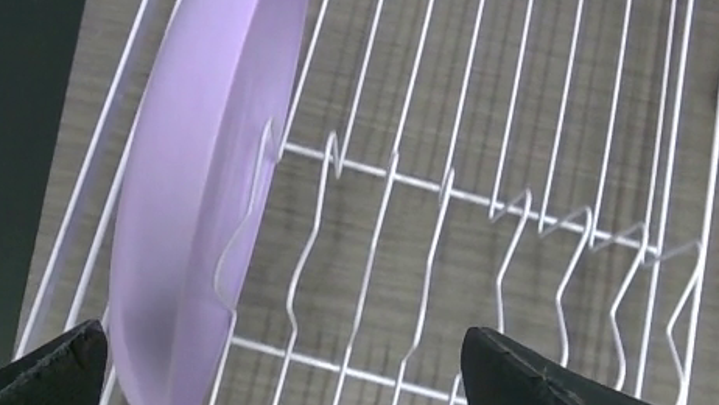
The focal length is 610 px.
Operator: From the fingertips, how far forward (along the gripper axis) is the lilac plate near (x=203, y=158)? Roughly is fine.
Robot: Approximately 28mm
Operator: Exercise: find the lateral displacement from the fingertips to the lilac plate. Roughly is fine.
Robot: Left: 20mm
